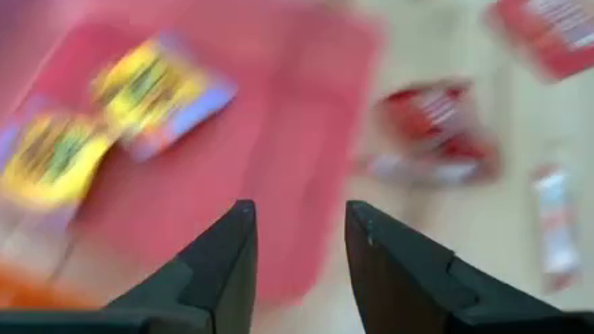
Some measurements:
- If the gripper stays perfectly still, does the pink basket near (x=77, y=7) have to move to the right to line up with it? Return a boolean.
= True
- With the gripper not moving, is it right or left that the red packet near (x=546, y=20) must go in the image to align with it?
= left
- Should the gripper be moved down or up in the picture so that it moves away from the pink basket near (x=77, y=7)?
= down
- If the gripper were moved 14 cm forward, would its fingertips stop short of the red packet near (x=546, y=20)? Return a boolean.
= True
